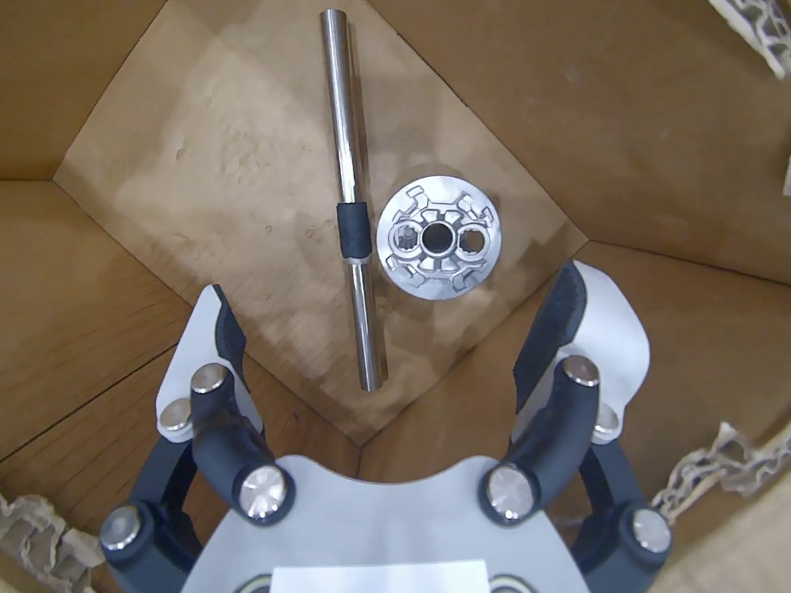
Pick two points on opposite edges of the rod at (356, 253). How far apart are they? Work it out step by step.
Physical size: about 22.9 cm
Opposite edges: (330, 9), (371, 391)
Apparent size = sqrt((371 - 330)^2 + (391 - 9)^2) = 384 px
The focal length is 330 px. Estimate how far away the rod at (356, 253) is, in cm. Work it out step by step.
Distance from the camera = focal length * physical size / apparent size = 330 * 22.9 / 384 = 19.7 cm
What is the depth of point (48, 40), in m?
0.145
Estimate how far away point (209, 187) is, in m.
0.211
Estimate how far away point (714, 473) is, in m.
0.076
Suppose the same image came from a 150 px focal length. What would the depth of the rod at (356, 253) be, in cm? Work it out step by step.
Distance from the camera = focal length * physical size / apparent size = 150 * 22.9 / 384 = 8.9 cm
